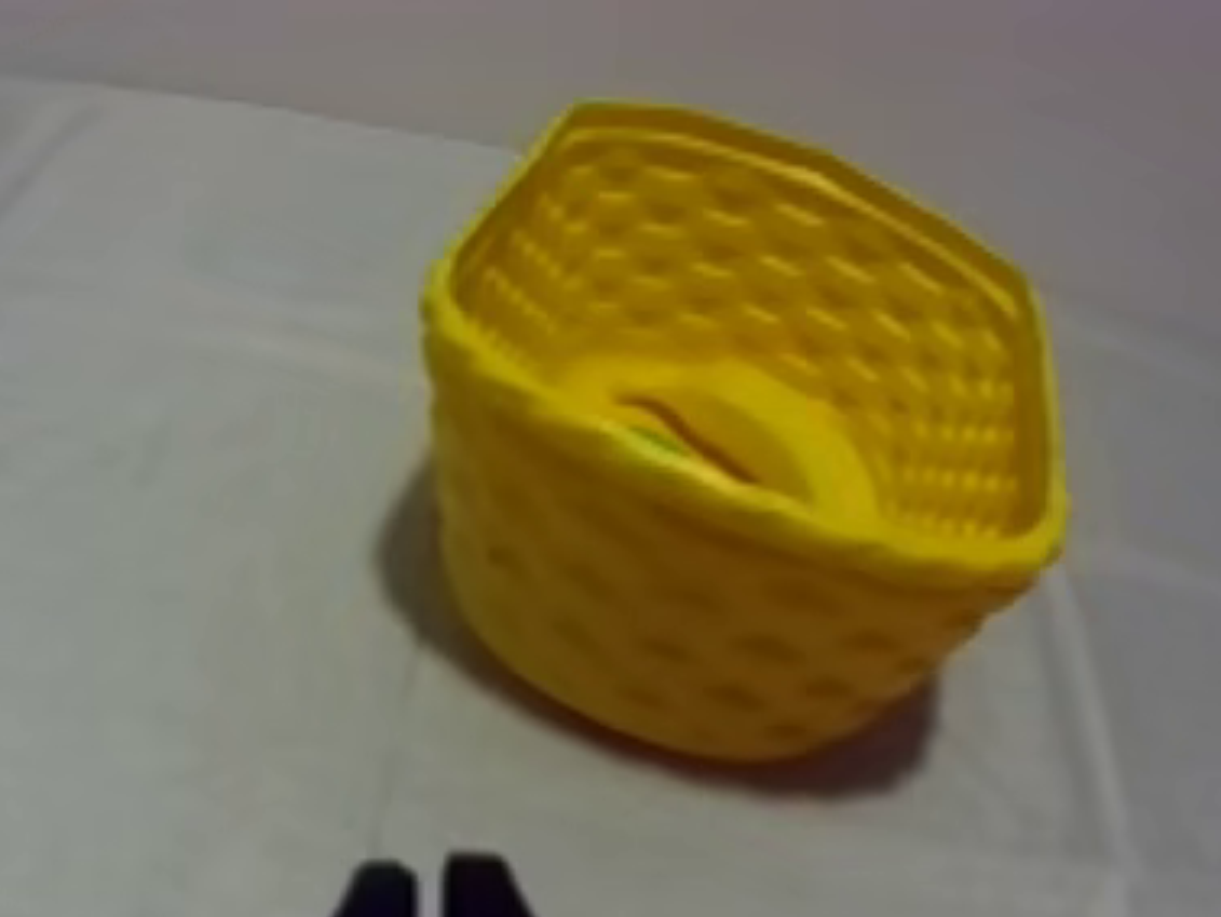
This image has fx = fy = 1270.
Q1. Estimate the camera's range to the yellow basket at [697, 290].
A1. That's 46.1 cm.

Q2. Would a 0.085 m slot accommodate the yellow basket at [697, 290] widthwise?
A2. No

